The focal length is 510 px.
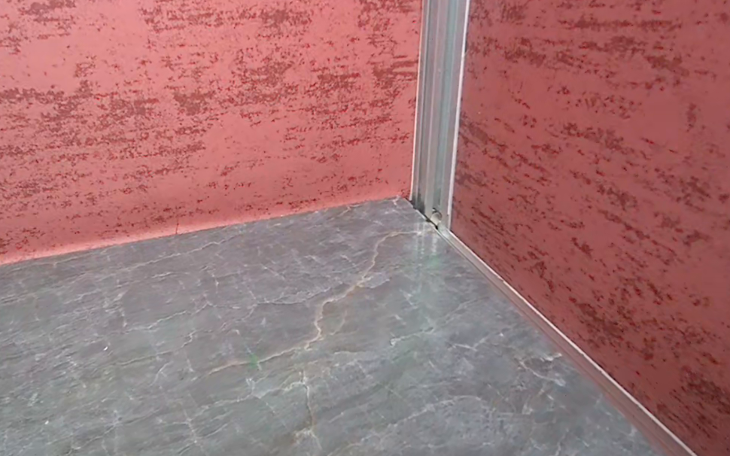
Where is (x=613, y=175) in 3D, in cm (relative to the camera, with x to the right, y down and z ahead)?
(16.2, -3.3, 37.0)

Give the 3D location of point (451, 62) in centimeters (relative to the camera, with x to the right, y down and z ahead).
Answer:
(7.8, -14.8, 49.8)

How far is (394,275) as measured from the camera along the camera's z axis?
1.401 feet

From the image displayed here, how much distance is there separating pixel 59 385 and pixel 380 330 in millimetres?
219

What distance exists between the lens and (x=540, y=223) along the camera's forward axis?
43.8cm

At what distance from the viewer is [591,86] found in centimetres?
37.6

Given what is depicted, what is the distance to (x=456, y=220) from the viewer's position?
21.31 inches

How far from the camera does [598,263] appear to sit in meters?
0.39

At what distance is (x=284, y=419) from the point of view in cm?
29.7

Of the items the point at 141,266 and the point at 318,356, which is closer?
the point at 318,356

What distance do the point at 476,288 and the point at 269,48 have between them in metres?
0.27

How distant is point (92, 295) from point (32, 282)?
0.07m

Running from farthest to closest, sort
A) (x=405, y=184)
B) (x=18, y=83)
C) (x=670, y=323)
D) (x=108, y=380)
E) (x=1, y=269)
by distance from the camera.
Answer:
(x=405, y=184), (x=1, y=269), (x=18, y=83), (x=670, y=323), (x=108, y=380)

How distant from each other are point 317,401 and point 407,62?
0.34 meters

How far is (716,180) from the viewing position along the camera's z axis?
312 mm

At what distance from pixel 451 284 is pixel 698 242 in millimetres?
157

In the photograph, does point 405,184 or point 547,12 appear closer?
point 547,12

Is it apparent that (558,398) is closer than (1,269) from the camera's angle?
Yes

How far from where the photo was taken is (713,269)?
1.051 ft

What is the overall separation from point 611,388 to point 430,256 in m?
0.15

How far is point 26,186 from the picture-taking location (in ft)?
1.38

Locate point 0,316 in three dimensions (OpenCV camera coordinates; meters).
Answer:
(-0.291, 0.066, 0.364)

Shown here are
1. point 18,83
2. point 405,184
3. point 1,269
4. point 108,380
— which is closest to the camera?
point 108,380
